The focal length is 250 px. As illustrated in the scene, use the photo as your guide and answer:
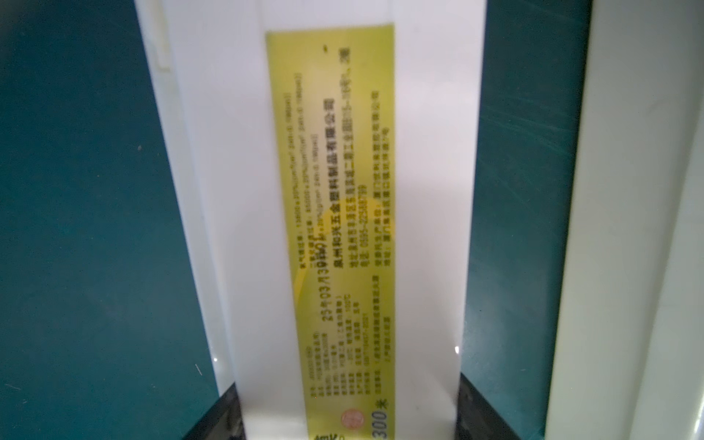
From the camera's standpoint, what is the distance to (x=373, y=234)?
0.215 feet

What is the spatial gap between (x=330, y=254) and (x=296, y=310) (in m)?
0.02

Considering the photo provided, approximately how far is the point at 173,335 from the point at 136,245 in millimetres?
59

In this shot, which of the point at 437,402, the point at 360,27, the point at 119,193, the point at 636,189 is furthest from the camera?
the point at 119,193

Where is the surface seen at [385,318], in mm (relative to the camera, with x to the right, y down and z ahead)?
(11, 22, 71)

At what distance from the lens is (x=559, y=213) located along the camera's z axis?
14.3cm

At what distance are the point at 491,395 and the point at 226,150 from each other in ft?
0.69

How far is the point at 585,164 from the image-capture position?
0.428ft

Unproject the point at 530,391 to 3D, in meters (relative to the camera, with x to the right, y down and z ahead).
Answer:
(0.127, 0.101, 0.170)

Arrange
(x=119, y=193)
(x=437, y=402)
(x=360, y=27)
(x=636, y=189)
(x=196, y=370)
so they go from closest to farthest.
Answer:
(x=360, y=27)
(x=437, y=402)
(x=636, y=189)
(x=119, y=193)
(x=196, y=370)

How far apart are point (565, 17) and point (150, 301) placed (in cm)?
27.3

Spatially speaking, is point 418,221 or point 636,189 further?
point 636,189

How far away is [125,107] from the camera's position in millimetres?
132

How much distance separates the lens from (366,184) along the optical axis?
6.2 centimetres

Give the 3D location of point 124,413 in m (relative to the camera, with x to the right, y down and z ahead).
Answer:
(-0.161, 0.119, 0.176)

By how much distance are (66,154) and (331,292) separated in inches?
7.01

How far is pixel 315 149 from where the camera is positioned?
6.1 cm

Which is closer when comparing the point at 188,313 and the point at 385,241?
the point at 385,241

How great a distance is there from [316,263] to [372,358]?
0.03m

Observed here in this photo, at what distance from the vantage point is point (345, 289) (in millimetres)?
69

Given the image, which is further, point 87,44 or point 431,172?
point 87,44

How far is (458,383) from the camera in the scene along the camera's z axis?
0.252 feet

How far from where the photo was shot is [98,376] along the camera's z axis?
0.553 feet
